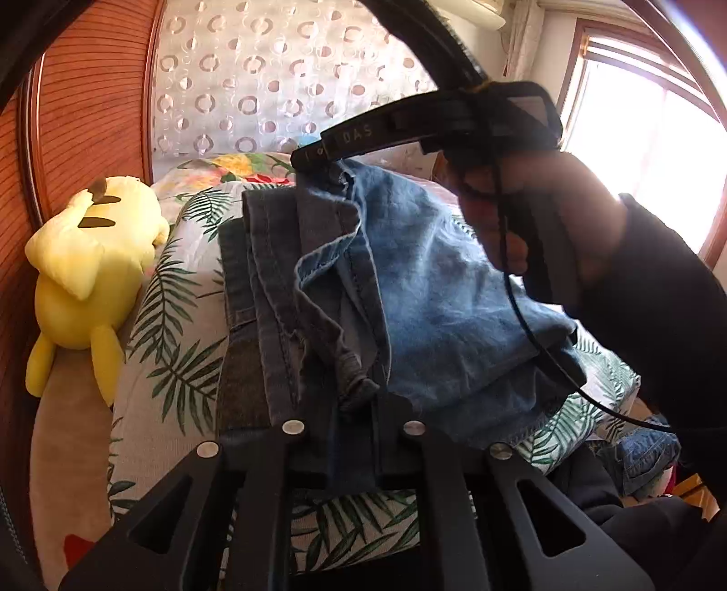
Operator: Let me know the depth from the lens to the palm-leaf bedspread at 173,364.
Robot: around 16.1cm
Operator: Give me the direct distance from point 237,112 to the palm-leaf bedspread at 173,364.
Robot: around 198.8cm
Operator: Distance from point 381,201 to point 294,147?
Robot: around 194.0cm
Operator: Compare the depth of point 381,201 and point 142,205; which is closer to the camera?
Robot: point 381,201
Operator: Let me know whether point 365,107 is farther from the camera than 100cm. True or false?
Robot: true
